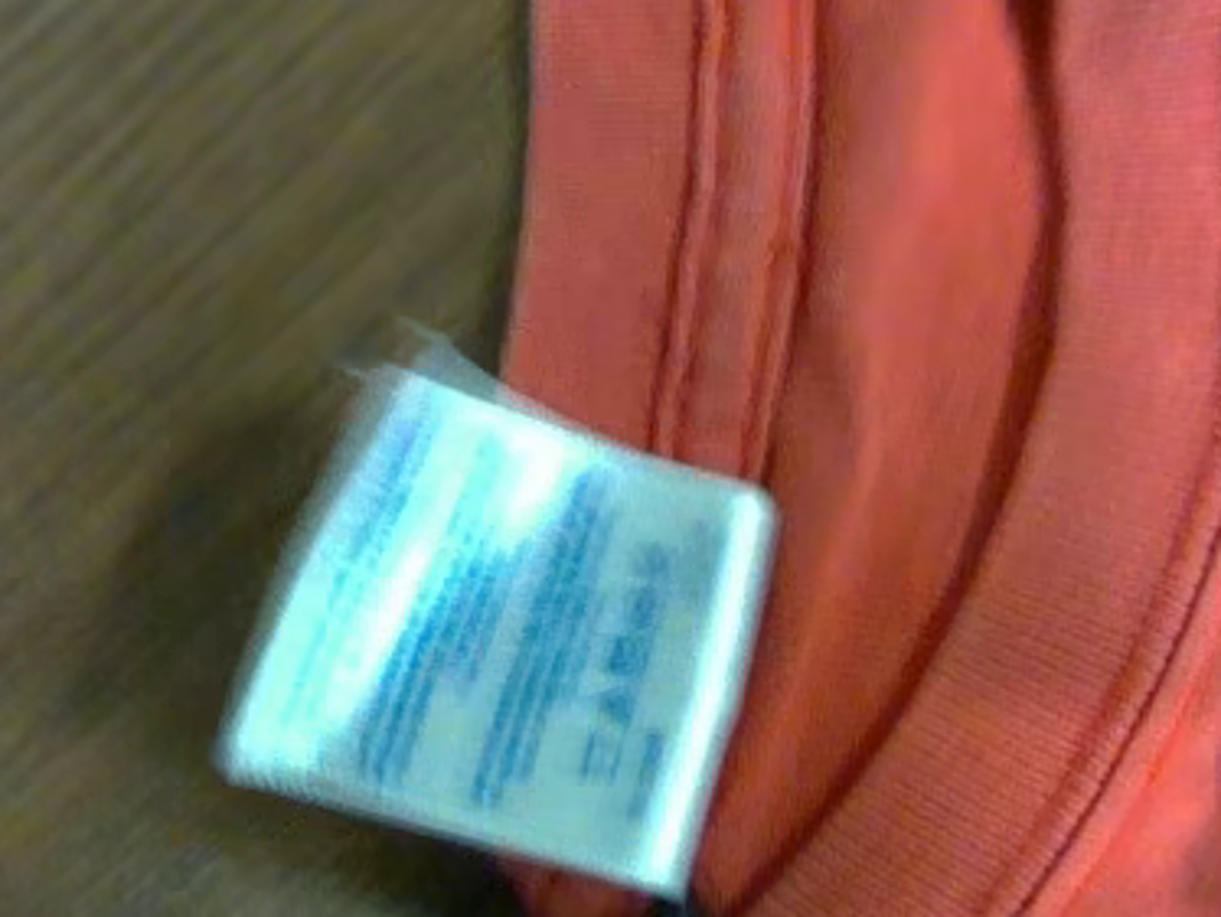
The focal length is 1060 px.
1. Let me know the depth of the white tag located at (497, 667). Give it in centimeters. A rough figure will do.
8
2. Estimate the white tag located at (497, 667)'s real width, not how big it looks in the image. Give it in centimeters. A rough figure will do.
4
